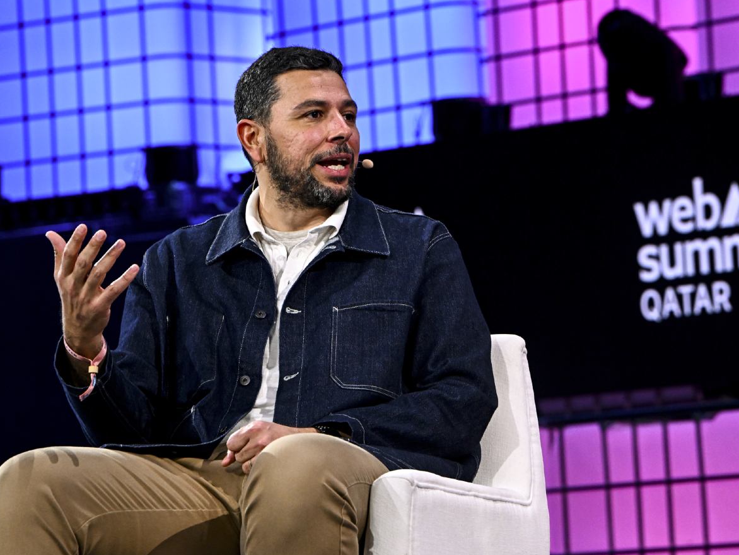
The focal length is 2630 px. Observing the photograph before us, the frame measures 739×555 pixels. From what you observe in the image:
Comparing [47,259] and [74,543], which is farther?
[47,259]

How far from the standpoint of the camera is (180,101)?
44.4 feet

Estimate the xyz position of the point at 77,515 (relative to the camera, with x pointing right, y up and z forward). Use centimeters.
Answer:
(-51, -42, 460)

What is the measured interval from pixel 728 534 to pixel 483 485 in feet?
21.9

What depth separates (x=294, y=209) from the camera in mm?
5687

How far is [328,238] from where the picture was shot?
18.4 feet

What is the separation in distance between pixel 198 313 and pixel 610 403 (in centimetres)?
624

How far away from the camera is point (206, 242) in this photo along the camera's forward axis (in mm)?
5745

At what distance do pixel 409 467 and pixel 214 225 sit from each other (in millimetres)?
1198

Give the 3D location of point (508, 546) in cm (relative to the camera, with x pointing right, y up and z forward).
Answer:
(26, -51, 499)

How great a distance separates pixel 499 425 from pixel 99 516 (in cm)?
106

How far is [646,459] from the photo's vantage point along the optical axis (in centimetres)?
1211

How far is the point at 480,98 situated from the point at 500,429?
7.04m

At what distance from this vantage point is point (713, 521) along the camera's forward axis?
11.7 metres

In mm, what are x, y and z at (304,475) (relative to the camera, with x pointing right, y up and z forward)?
(-105, -318, 4242)

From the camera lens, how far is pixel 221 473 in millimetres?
5046

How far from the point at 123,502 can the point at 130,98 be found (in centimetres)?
926

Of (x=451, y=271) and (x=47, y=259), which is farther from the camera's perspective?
(x=47, y=259)

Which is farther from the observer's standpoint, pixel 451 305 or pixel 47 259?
pixel 47 259

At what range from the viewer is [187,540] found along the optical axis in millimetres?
4869

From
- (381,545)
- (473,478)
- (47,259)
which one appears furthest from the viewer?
(47,259)

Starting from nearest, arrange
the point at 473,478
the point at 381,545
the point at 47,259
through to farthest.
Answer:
the point at 381,545, the point at 473,478, the point at 47,259

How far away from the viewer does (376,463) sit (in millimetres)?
4562
